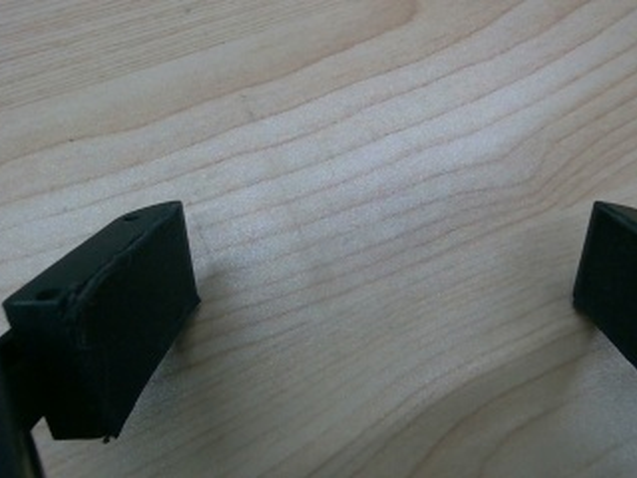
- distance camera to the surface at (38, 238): 4 inches.
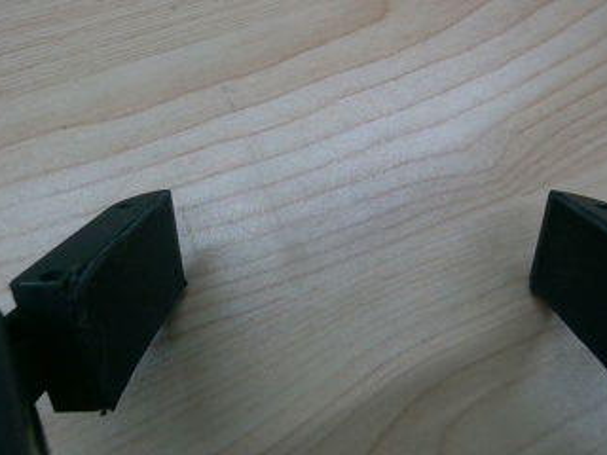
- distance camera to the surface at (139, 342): 3 inches.
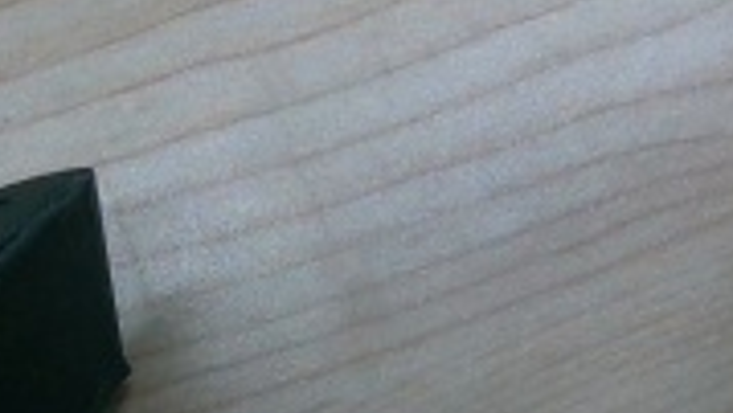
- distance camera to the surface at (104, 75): 5 inches.
